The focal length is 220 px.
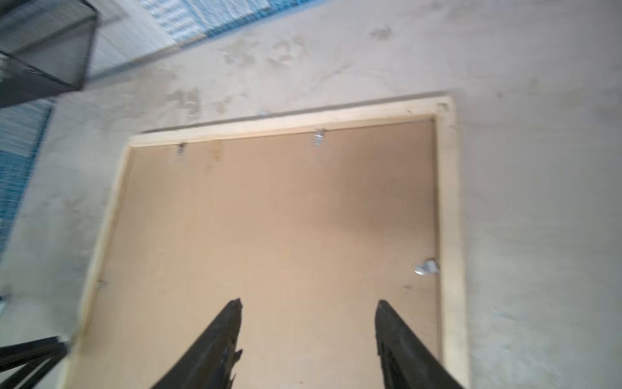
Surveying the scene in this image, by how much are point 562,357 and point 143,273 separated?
409 millimetres

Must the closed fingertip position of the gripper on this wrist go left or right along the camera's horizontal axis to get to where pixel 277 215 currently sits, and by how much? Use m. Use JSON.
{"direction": "left", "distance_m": 0.032}

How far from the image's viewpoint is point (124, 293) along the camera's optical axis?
0.293 metres

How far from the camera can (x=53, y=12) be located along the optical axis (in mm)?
338

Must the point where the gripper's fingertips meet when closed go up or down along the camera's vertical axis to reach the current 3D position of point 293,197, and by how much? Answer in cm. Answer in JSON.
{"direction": "up", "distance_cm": 4.4}

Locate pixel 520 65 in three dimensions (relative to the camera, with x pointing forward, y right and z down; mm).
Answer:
(188, 183, -102)

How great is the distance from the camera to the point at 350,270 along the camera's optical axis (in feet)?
0.649

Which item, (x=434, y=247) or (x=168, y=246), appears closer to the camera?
(x=434, y=247)

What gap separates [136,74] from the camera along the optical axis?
0.414 m

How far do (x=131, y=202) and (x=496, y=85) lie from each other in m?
0.467

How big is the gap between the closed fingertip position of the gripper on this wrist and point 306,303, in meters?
0.120

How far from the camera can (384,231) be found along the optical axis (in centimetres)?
19.5

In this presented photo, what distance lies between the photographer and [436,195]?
18.8cm

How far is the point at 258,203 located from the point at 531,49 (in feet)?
0.937

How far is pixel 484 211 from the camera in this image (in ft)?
0.568

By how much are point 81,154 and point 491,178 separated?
2.084 ft

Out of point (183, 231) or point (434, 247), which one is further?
point (183, 231)

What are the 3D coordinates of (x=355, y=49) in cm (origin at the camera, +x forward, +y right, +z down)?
(25.1, 5.5, -15.3)

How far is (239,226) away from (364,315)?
0.155 meters

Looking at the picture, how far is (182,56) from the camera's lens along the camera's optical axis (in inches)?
14.71

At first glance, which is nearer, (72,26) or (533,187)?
(533,187)

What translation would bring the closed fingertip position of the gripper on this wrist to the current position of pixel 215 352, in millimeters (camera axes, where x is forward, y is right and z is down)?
(-23, -29, -1)

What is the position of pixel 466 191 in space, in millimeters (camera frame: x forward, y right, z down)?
(181, 131, 0)

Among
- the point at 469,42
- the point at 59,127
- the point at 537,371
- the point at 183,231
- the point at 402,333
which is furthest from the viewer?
the point at 59,127

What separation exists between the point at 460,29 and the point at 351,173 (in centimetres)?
16.8

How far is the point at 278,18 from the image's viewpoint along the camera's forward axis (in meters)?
0.312

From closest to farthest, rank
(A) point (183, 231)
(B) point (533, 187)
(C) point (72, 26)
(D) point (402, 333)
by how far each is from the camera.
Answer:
(D) point (402, 333)
(B) point (533, 187)
(A) point (183, 231)
(C) point (72, 26)
